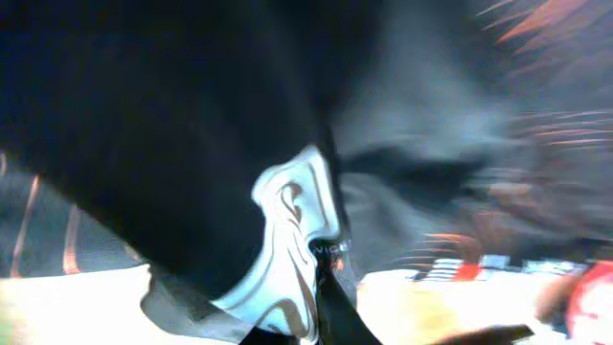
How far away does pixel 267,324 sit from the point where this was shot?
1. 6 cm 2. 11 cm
1
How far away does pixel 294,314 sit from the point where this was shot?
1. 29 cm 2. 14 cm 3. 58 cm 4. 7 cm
4
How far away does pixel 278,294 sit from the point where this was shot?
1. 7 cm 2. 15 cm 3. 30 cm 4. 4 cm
1
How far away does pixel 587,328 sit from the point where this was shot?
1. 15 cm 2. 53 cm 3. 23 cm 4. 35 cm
4
